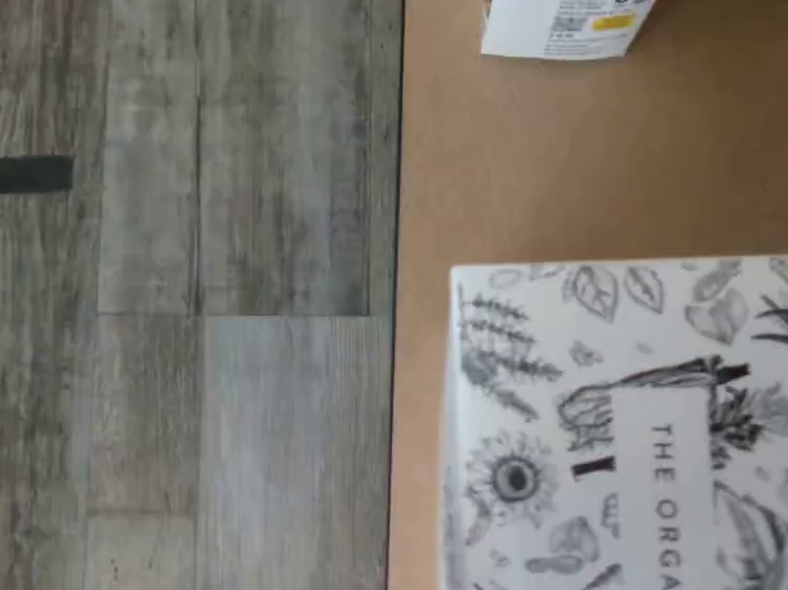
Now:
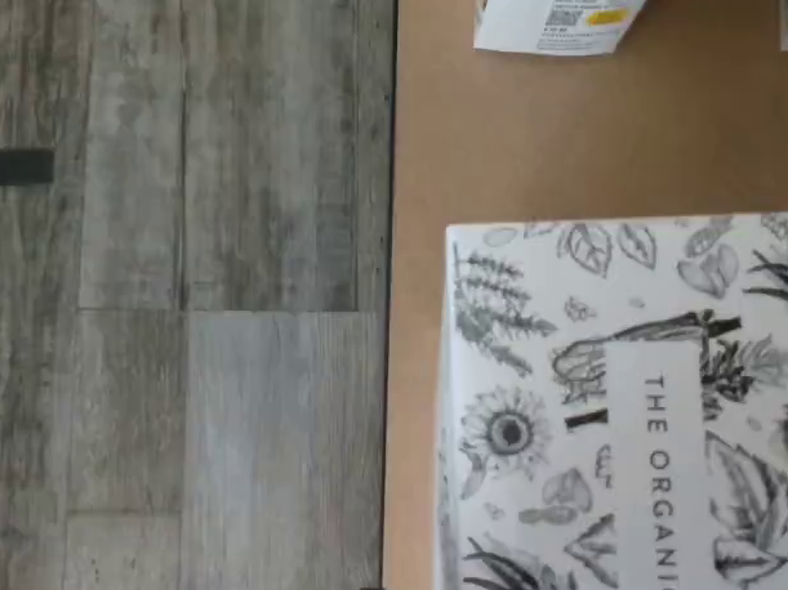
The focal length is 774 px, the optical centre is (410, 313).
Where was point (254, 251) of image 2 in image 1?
[268, 256]
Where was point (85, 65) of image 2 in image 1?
[102, 72]
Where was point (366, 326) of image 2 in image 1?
[378, 331]
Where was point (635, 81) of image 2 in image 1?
[646, 85]
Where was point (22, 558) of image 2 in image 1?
[44, 556]
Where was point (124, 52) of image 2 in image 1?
[140, 59]
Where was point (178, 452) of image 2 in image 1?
[194, 455]
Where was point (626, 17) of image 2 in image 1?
[634, 21]
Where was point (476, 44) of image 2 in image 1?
[483, 50]
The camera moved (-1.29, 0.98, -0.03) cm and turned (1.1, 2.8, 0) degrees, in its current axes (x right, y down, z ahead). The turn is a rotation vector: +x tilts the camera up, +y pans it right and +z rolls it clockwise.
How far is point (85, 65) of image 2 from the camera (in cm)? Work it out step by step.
Same point in image 1: (102, 72)
Lens distortion: small
Corrected for the turn = (102, 72) rotated by (-1.1, -2.8, 0) degrees = (59, 83)
Parallax in x = 59 - 85 = -26 px
Pixels from centre = 59 - 410 = -351 px
Depth = (focal length × move right - pixels from centre × move ahead) / parallax = (774 × (-1.29) - (-351) × (-0.03)) / (-26) = (-998.46 - 10.53) / (-26) = -1008.99 / (-26) = 38.8 cm
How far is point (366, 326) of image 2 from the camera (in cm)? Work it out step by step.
Same point in image 1: (378, 331)
Lens distortion: small
Corrected for the turn = (378, 331) rotated by (-1.1, -2.8, 0) degrees = (340, 346)
Parallax in x = 340 - 366 = -26 px
Pixels from centre = 340 - 410 = -70 px
Depth = (focal length × move right - pixels from centre × move ahead) / parallax = (774 × (-1.29) - (-70) × (-0.03)) / (-26) = (-998.46 - 2.1) / (-26) = -1000.56 / (-26) = 38.5 cm
